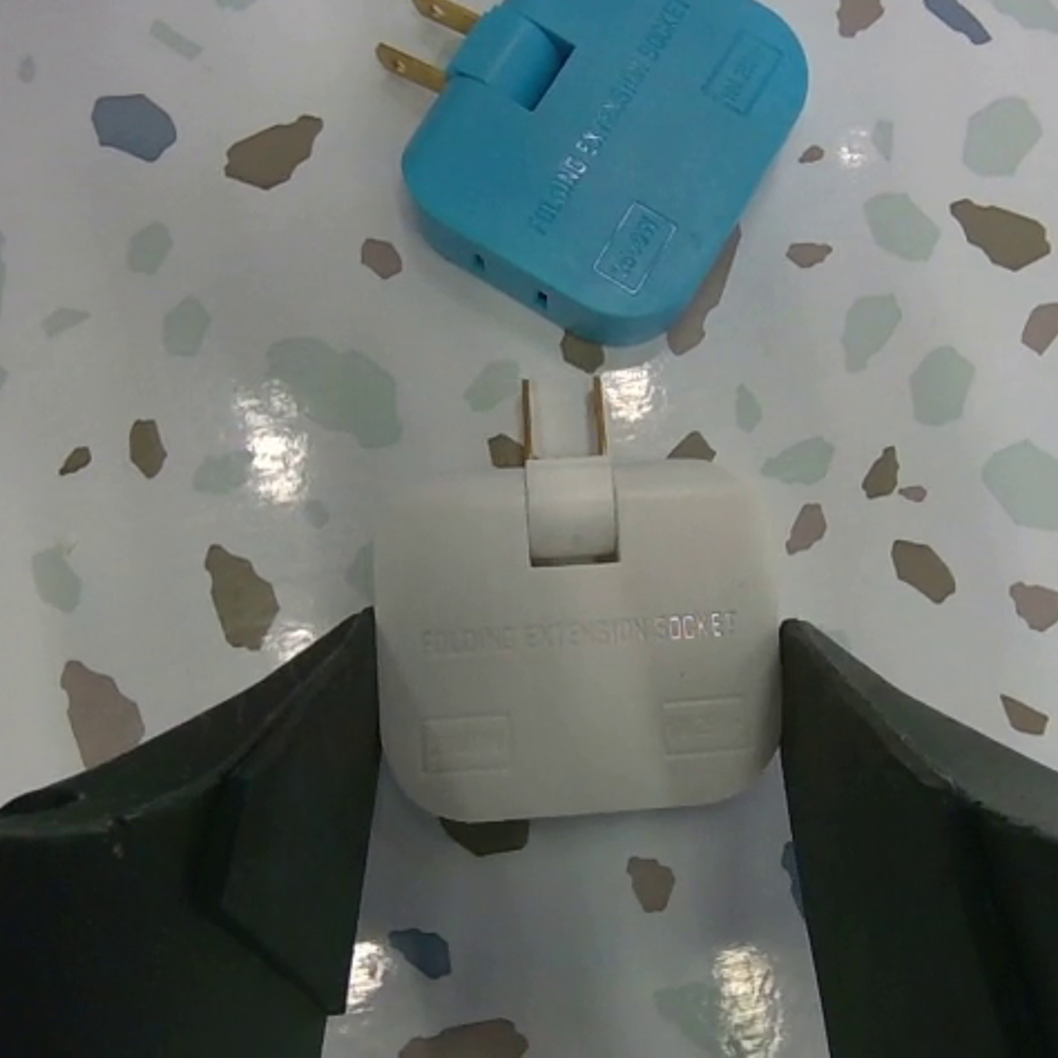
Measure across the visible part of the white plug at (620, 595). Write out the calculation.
Actual span ≈ 6.2 cm
Opposite edges: (375, 608), (772, 588)
Span in pixels = √((772 - 375)² + (608 - 588)²) = 398 px
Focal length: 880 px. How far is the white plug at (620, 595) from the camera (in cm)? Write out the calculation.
Depth = focal length · actual span / span in pixels = 880 · 6.2 / 398 = 13.7 cm
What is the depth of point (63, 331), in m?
0.155
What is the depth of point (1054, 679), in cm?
16.0
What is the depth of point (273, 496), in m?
0.154
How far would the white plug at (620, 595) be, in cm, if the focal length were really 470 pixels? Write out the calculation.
Depth = focal length · actual span / span in pixels = 470 · 6.2 / 398 = 7.3 cm
